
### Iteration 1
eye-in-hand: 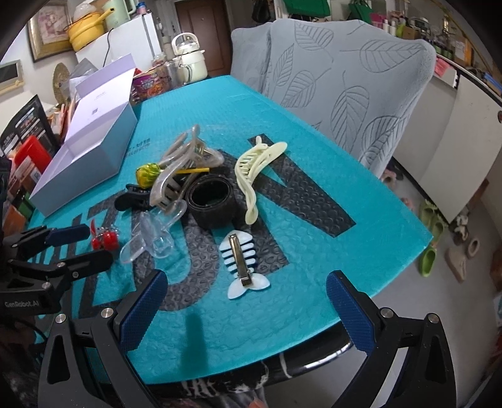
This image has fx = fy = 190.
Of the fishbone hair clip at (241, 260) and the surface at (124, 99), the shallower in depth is the fishbone hair clip at (241, 260).
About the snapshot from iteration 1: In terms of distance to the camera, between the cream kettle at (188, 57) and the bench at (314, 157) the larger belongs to the cream kettle.

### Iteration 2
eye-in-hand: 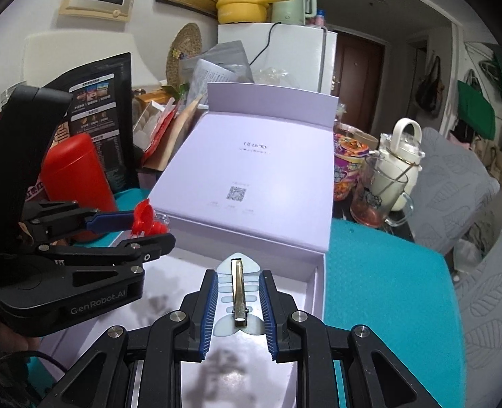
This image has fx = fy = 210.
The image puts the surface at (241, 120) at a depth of 325 millimetres.
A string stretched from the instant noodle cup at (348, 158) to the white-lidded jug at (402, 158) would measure 123 millimetres.
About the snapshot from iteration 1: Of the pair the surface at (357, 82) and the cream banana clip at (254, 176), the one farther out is the surface at (357, 82).

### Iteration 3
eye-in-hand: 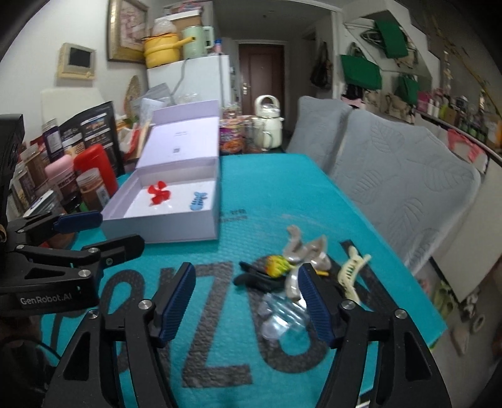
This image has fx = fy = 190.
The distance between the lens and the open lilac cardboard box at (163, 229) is 289 millimetres.
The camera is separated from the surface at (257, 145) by 601 millimetres.

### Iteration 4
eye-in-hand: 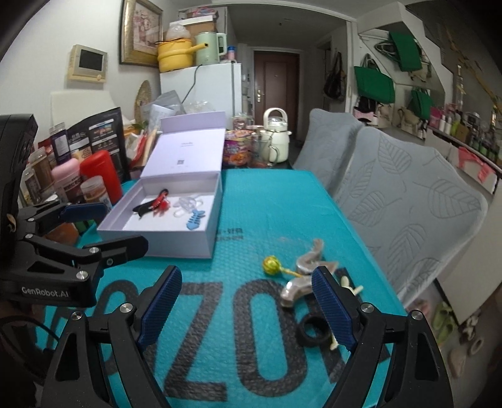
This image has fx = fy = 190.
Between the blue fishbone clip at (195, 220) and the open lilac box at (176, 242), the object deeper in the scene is the blue fishbone clip.

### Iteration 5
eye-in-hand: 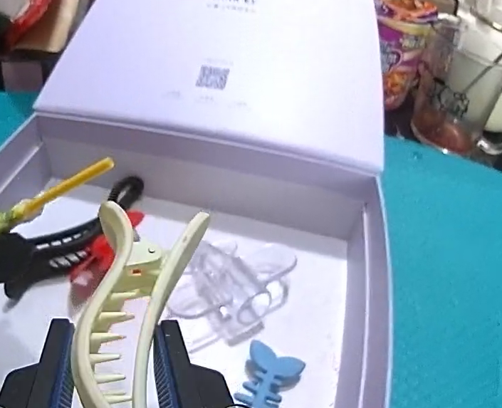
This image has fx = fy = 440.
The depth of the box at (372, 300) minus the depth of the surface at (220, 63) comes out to -72 millimetres.
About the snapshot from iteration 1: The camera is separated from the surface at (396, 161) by 1155 millimetres.
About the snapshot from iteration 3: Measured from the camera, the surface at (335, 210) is 352 millimetres away.
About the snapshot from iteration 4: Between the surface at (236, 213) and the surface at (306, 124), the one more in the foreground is the surface at (236, 213).
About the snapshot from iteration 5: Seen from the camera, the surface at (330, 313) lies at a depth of 239 millimetres.
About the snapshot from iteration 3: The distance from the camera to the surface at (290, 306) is 201 millimetres.
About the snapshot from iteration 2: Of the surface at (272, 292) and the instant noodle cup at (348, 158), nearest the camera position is the surface at (272, 292).
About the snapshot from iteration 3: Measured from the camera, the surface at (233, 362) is 158 millimetres away.
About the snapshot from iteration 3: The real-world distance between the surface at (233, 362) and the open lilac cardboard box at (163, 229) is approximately 220 millimetres.
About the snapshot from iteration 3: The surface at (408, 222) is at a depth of 318 millimetres.
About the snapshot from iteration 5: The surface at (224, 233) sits 270 millimetres from the camera.
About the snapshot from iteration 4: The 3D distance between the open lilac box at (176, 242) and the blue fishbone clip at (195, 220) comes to 95 millimetres.
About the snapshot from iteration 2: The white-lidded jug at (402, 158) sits 315 millimetres from the camera.
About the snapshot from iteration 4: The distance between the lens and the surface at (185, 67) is 871 millimetres.
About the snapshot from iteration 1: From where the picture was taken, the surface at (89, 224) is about 190 millimetres away.
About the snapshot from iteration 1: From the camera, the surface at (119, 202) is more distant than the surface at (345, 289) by 97 millimetres.
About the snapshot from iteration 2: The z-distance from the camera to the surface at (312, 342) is 60 millimetres.
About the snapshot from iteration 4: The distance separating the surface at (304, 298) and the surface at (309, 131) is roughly 935 millimetres.
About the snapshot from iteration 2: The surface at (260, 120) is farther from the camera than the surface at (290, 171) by 67 millimetres.
